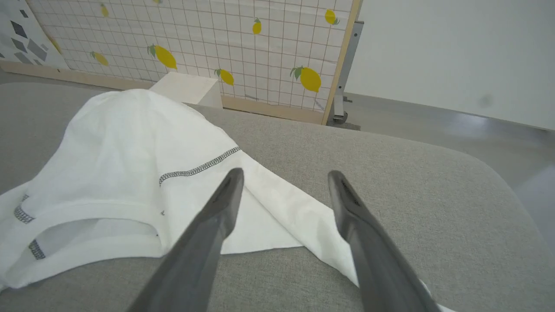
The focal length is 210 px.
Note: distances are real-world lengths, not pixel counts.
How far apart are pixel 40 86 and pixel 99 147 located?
0.345 m

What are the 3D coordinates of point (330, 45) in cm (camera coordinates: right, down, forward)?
(17.3, -35.4, 68.3)

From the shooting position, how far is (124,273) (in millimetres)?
191

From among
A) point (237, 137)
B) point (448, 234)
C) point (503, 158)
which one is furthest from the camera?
point (503, 158)

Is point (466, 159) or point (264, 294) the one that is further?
point (466, 159)

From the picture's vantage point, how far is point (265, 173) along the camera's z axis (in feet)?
0.882

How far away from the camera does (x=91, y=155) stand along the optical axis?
0.813 ft

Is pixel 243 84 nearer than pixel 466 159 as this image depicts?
No

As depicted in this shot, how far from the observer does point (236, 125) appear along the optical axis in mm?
358

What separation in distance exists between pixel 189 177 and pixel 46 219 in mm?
150

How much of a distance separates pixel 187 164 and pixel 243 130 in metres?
0.119

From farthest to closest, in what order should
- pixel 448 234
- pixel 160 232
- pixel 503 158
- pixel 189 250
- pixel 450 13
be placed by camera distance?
pixel 503 158, pixel 450 13, pixel 448 234, pixel 160 232, pixel 189 250

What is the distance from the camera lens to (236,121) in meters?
0.367

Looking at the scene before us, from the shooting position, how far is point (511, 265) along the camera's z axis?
0.756 ft

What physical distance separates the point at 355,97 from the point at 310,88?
0.296 m

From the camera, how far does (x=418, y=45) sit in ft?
2.548

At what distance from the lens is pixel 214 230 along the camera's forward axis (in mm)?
73

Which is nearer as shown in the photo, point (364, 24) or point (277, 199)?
point (277, 199)

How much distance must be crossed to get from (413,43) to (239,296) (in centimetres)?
96.6

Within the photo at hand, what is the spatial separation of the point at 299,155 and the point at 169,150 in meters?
0.174

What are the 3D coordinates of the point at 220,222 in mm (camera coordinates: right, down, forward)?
(-20, 24, 76)

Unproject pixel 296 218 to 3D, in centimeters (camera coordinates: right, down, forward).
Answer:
(2.1, 6.9, 23.1)

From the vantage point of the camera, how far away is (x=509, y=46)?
70.6cm
